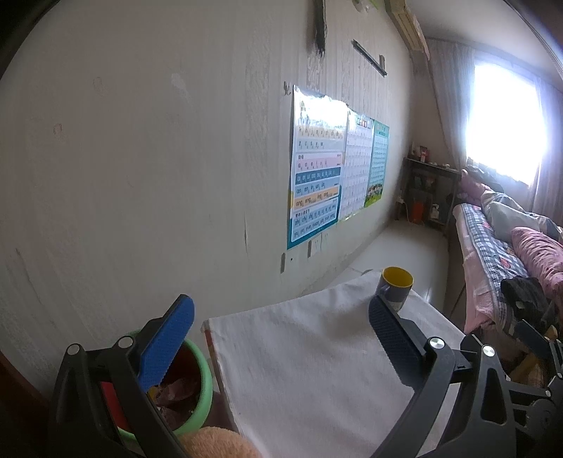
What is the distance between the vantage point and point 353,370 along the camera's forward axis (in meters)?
0.329

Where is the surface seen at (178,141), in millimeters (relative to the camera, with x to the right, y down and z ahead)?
(-217, -203, 387)

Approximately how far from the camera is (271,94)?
1.682ft

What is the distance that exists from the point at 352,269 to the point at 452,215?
1.538m

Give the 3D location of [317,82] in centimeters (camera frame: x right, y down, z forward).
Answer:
(12.8, -55.9, 62.8)

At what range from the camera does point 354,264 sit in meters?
1.449

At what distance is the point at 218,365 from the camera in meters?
0.329

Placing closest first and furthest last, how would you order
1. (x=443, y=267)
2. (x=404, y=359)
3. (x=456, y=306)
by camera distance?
(x=404, y=359), (x=456, y=306), (x=443, y=267)

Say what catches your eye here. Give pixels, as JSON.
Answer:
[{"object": "green-rimmed bin", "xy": [202, 381]}]

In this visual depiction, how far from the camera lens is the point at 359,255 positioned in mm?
1549

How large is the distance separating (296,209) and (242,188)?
271mm

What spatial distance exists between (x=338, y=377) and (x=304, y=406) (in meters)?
0.083

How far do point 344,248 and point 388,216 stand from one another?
41.37 inches

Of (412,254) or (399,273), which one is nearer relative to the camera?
(399,273)

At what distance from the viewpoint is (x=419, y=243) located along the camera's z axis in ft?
5.729

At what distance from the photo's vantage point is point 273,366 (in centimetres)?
34.0

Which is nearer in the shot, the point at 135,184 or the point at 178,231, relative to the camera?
the point at 135,184

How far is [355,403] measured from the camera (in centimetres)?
26.8
